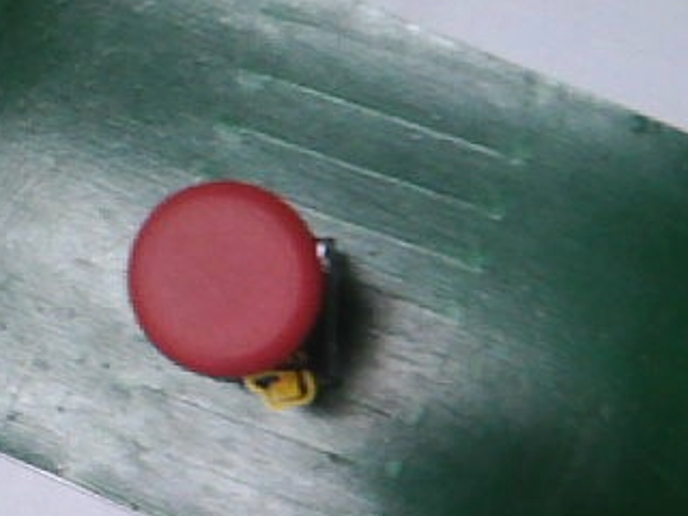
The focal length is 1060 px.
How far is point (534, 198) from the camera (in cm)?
27.0
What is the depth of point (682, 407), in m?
0.266
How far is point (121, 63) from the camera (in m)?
0.279
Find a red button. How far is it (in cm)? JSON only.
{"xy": [224, 276], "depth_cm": 19.5}
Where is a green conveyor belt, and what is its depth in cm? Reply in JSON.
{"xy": [658, 375], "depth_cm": 26.7}
